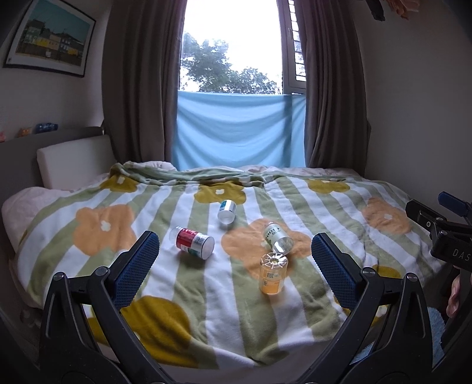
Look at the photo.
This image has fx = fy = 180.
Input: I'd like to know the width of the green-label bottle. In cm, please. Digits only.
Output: 5.9
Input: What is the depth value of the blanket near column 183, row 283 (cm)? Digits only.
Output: 36.4
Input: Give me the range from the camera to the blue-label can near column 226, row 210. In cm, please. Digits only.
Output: 63.6
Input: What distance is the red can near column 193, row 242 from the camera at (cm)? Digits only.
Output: 45.3
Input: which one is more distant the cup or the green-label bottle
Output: green-label bottle
